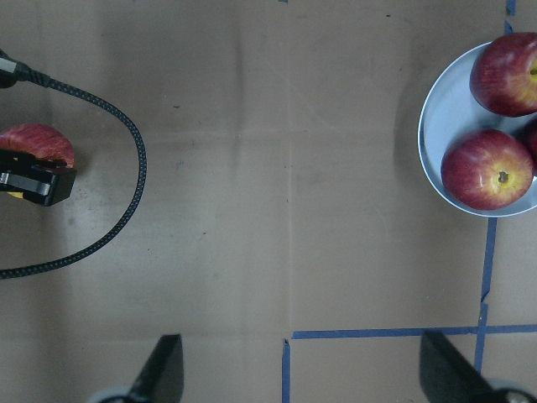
TCP to the apple @ (487, 167), side/vertical/depth components? Reply in plain English. From the current fingertip position, the apple @ (487, 167) is reached by moving 190 mm right, 69 mm up and 215 mm forward.
